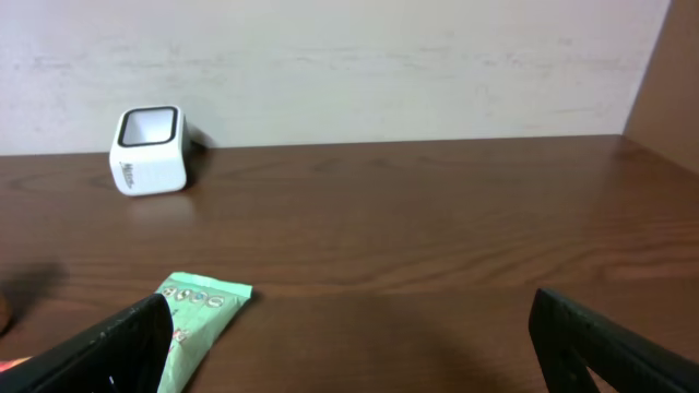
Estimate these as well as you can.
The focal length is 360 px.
[request] Which one is more in the foreground, the spot at pixel (499, 76) or the spot at pixel (258, 187)? Answer in a sentence.
[reply] Measured from the camera, the closer of the spot at pixel (499, 76) and the spot at pixel (258, 187) is the spot at pixel (258, 187).
[request] Which of the two, the spot at pixel (380, 252) or the spot at pixel (595, 93), is further from the camera? Answer in a sentence.
[reply] Looking at the spot at pixel (380, 252) and the spot at pixel (595, 93), the one further back is the spot at pixel (595, 93).
[request] Say the depth of the spot at pixel (599, 103). Answer in a sentence.
[reply] The depth of the spot at pixel (599, 103) is 605 mm.
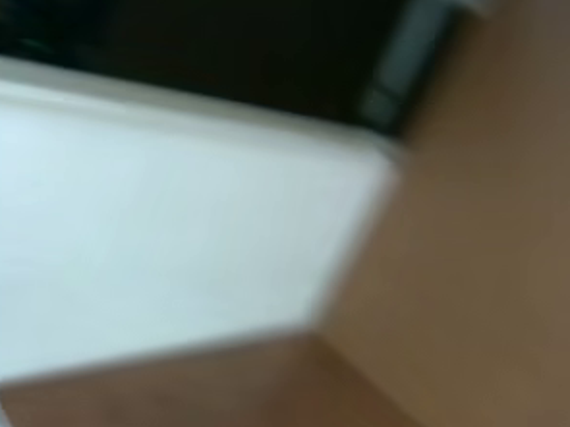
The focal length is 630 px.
[request] Which one is more in the foreground, the spot at pixel (140, 373) or the spot at pixel (543, 43)? Answer in a sentence.
[reply] Measured from the camera, the closer of the spot at pixel (140, 373) and the spot at pixel (543, 43) is the spot at pixel (140, 373).
[request] Which of the two, the spot at pixel (337, 360) or the spot at pixel (111, 337), is further from the camera? Answer in a sentence.
[reply] Looking at the spot at pixel (337, 360) and the spot at pixel (111, 337), the one further back is the spot at pixel (337, 360).
[request] Say the depth of the spot at pixel (273, 184). Answer in a sentence.
[reply] The depth of the spot at pixel (273, 184) is 923 mm.
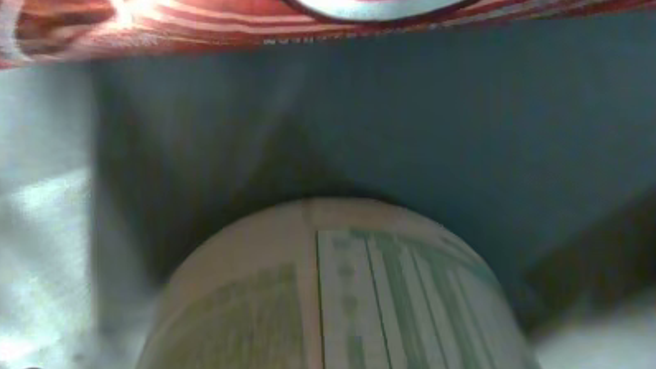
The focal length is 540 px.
[request] Which one is more in the foreground, the spot at pixel (638, 320) or the spot at pixel (358, 264)? Answer in a sentence.
[reply] Measured from the camera, the closer of the spot at pixel (638, 320) and the spot at pixel (358, 264) is the spot at pixel (358, 264).
[request] Which of the two, the spot at pixel (429, 2) or the spot at pixel (322, 145), is further from the camera? Answer in a sentence.
[reply] Looking at the spot at pixel (429, 2) and the spot at pixel (322, 145), the one further back is the spot at pixel (322, 145).
[request] Say the depth of the spot at pixel (4, 315). Answer in a sentence.
[reply] The depth of the spot at pixel (4, 315) is 104 mm.
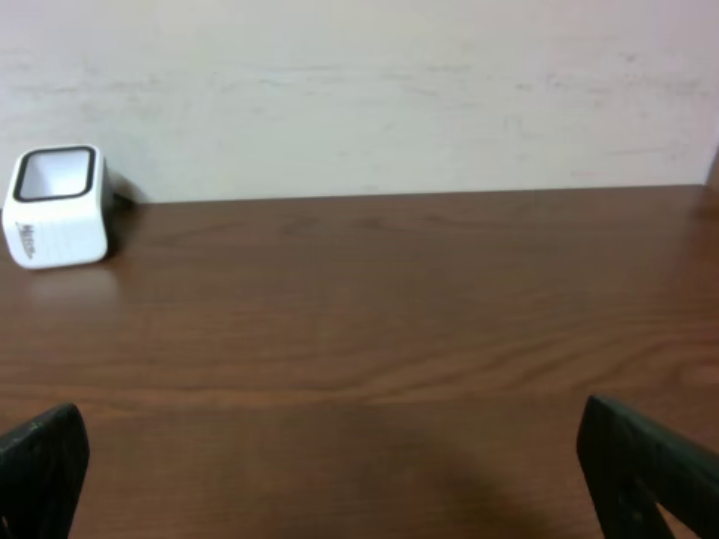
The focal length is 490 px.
[request] Which one is more in the foreground, the spot at pixel (132, 324) or the spot at pixel (60, 515)? Answer in a sentence.
[reply] Measured from the camera, the closer of the spot at pixel (132, 324) and the spot at pixel (60, 515) is the spot at pixel (60, 515).
[request] Which of the two, the spot at pixel (150, 69) or the spot at pixel (534, 328), is further from the camera? Answer in a sentence.
[reply] Looking at the spot at pixel (150, 69) and the spot at pixel (534, 328), the one further back is the spot at pixel (150, 69).
[request] Say the depth of the spot at pixel (104, 231). Answer in a sentence.
[reply] The depth of the spot at pixel (104, 231) is 449 mm.
